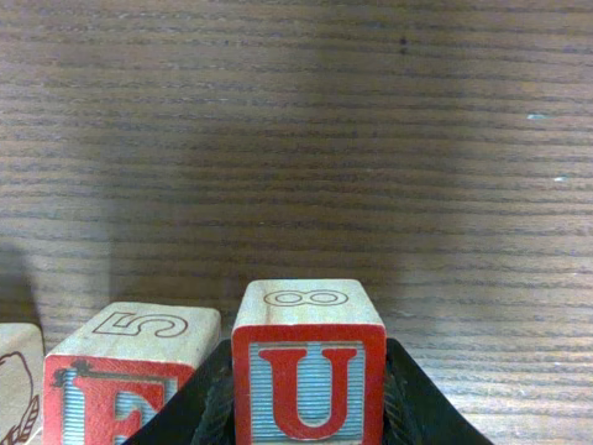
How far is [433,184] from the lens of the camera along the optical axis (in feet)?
0.340

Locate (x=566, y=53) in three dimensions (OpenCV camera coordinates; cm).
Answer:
(6.8, -4.2, 9.9)

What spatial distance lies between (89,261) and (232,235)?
0.038 meters

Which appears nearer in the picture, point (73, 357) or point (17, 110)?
point (73, 357)

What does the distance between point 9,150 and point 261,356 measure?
8.3cm

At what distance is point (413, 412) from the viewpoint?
63 mm

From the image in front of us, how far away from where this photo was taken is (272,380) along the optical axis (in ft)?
0.241

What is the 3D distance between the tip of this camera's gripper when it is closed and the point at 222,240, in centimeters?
3.6

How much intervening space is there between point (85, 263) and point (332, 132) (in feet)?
0.240

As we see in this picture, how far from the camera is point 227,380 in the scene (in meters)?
0.079

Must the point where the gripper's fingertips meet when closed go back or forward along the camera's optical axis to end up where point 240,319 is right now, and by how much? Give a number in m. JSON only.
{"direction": "back", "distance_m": 0.018}

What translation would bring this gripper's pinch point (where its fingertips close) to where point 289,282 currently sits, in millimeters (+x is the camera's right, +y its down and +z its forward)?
(-2, -19, 6)

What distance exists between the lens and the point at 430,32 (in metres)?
0.098

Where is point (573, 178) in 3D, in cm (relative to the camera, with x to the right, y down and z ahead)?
(7.3, -1.2, 10.4)

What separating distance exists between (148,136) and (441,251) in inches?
3.21

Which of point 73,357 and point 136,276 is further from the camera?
point 136,276

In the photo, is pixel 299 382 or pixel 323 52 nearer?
pixel 299 382

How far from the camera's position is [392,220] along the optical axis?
0.105 metres

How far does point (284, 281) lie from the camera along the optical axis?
0.102 m

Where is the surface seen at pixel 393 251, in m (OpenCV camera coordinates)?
(0.026, 0.008, 0.106)

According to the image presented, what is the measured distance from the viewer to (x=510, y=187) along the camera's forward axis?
0.104 meters

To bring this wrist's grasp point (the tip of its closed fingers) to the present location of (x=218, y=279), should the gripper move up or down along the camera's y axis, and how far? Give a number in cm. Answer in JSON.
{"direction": "up", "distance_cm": 1.9}

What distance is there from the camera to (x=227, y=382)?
0.078 metres

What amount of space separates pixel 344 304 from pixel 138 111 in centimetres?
6.8

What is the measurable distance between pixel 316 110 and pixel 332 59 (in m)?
0.013
